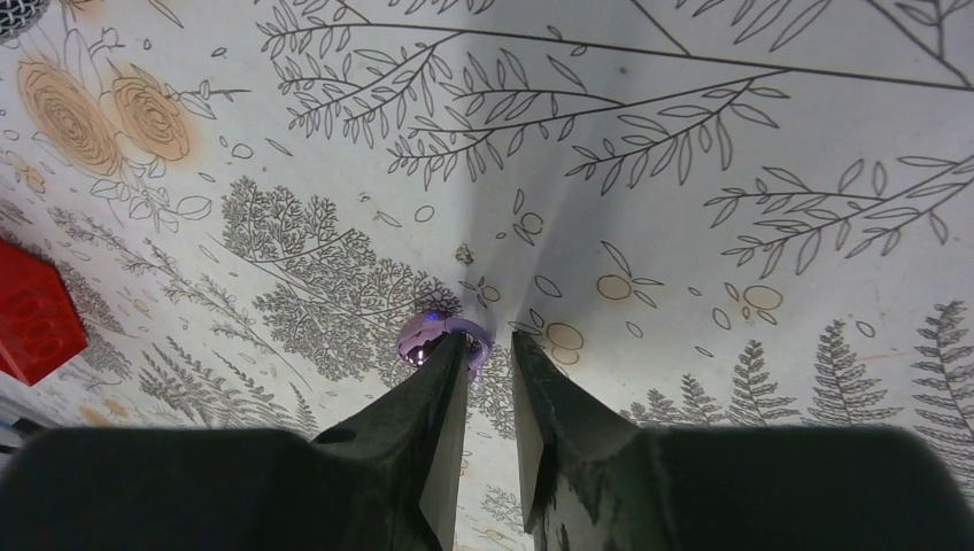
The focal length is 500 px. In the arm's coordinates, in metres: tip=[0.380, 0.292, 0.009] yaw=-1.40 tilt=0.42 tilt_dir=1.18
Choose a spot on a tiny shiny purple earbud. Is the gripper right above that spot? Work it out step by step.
Tiny shiny purple earbud: pixel (424, 332)
Where the gripper would land: (494, 332)
Gap right in the picture ≈ -0.022 m
Gap up in the picture ≈ -0.001 m
Picture right, in the arm's axes = (cos(yaw), sin(yaw)) = (cos(-1.40), sin(-1.40)) = (0.170, -0.985)
Picture up, in the arm's axes = (-sin(yaw), cos(yaw)) = (0.985, 0.170)
Move = gap right * picture right + gap up * picture up = -0.022 * (0.170, -0.985) + (-0.001) * (0.985, 0.170) = (-0.005, 0.021) m
Goal = tip + move = (0.380, 0.292) + (-0.005, 0.021) = (0.375, 0.313) m
Distance to move = sqrt((-0.005)^2 + 0.021^2) = 0.022 m
Lined up (within 0.02 m)? 0.022 >= 0.02, so no
